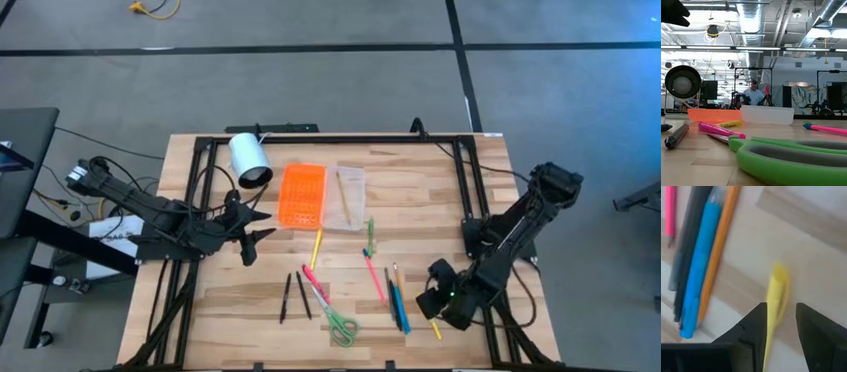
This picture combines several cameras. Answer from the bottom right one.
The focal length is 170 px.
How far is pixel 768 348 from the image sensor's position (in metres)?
0.154

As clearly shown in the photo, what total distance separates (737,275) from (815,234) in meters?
0.073

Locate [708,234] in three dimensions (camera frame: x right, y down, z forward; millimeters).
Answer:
(-38, -37, 143)

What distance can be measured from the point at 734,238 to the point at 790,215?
0.050m

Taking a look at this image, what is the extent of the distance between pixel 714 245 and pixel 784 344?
0.350 ft

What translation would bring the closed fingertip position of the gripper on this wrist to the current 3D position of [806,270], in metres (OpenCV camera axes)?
(0.023, -0.026, 0.021)

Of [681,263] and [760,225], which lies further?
[681,263]

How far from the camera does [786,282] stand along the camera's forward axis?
13.6cm

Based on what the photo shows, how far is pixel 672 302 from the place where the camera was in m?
0.187

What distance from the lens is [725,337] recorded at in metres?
0.064

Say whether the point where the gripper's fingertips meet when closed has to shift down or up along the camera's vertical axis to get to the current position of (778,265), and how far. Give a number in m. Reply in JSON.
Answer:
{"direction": "up", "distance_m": 0.031}

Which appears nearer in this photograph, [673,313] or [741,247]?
[741,247]

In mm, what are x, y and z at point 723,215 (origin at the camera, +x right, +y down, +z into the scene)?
(-25, -52, 140)

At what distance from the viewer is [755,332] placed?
66mm

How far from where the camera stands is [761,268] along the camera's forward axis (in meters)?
0.142

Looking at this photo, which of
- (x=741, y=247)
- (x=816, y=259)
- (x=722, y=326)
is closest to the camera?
(x=816, y=259)

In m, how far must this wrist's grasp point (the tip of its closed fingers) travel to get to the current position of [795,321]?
0.040

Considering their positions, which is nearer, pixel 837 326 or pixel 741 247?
pixel 837 326

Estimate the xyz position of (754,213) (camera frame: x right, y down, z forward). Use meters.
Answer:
(0.000, -0.053, 0.135)

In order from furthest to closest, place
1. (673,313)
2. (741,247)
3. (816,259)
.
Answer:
1. (673,313)
2. (741,247)
3. (816,259)

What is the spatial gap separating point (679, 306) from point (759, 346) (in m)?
0.130

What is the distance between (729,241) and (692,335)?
10.0 centimetres

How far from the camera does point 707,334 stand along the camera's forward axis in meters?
0.178

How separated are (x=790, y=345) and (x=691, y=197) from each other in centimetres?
15.9

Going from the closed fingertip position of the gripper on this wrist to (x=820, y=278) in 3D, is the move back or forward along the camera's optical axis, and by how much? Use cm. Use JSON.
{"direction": "forward", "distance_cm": 1.8}

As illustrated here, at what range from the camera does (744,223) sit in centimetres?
14.0

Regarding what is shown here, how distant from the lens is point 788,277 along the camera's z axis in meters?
0.135
